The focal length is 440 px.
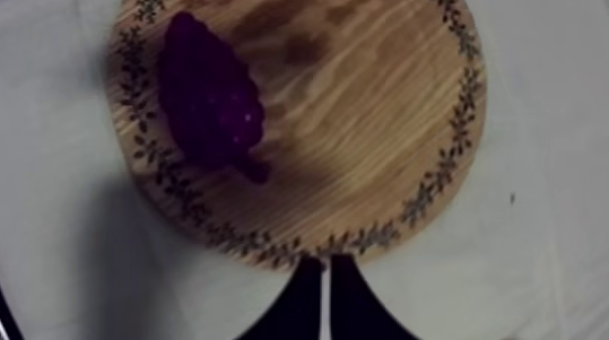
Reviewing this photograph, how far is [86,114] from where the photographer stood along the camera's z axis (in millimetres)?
285

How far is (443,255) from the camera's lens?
1.160 feet

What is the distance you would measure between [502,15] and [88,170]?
0.379m

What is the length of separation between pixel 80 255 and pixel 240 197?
12.7cm

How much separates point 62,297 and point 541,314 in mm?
436

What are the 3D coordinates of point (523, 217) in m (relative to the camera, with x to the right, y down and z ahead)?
(0.205, 0.045, 0.374)

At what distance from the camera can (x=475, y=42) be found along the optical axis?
13.77 inches

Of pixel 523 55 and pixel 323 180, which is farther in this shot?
pixel 523 55

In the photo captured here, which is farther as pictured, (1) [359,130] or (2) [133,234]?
(1) [359,130]

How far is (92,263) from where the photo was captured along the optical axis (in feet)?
0.937

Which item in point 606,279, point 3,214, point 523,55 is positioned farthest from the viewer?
point 606,279

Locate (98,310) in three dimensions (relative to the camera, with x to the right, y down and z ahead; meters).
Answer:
(-0.153, 0.102, 0.286)

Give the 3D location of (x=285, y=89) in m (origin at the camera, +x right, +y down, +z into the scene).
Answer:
(-0.014, -0.059, 0.320)

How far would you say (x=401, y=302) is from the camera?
1.129 feet

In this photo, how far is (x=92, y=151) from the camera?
286 millimetres

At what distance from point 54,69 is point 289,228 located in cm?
21.0

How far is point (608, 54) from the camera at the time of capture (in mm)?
404

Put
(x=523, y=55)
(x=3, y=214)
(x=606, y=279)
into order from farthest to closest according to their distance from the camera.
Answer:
(x=606, y=279)
(x=523, y=55)
(x=3, y=214)

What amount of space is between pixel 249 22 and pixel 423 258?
9.17 inches

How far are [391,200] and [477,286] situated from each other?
0.124m

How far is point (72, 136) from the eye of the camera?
28.2 centimetres

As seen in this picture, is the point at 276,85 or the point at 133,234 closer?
the point at 133,234

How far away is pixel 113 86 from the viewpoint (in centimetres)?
28.4
